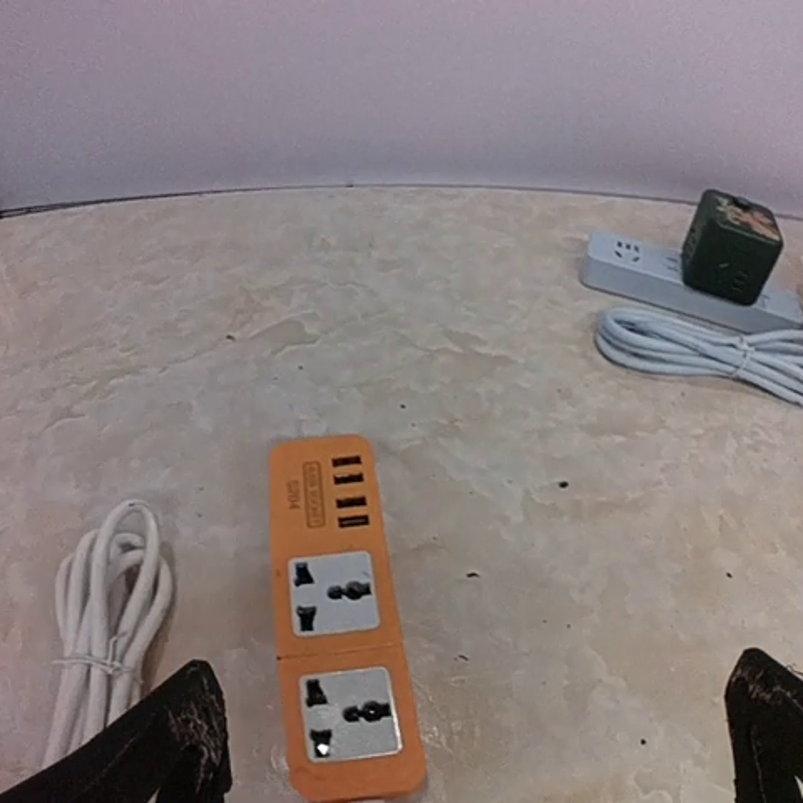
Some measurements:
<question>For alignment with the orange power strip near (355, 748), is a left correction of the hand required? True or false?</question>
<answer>True</answer>
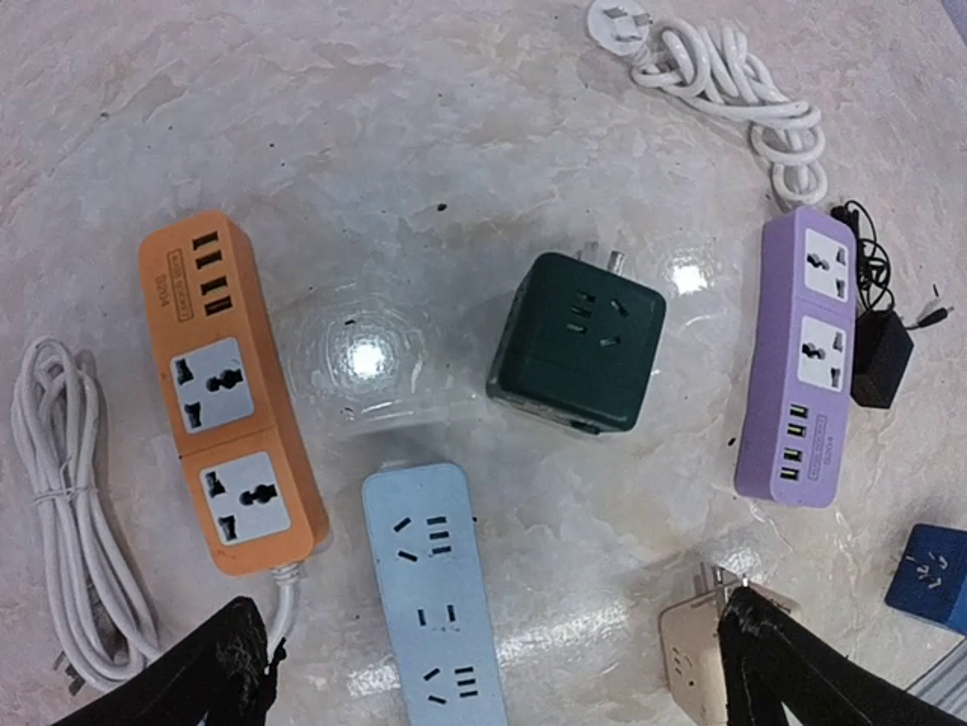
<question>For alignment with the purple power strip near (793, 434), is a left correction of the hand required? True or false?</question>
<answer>False</answer>
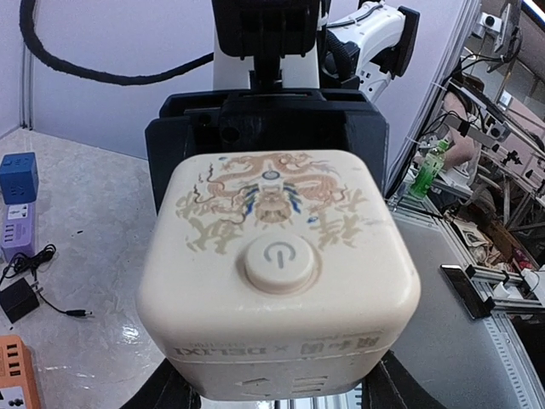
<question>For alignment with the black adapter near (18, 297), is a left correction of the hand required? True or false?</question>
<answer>True</answer>
